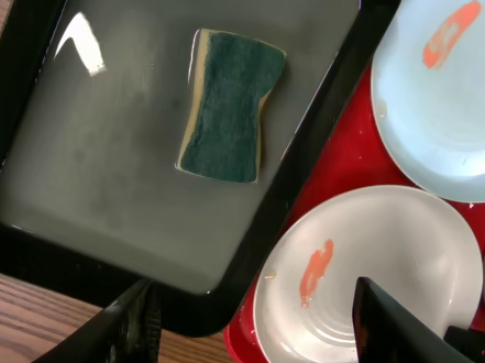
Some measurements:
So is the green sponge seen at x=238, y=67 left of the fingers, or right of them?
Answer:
left
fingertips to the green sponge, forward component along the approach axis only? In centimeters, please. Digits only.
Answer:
14.7
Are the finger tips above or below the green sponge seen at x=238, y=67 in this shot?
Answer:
below
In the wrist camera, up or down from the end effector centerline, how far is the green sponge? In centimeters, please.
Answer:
up 3.4
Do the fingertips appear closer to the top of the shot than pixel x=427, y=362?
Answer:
yes
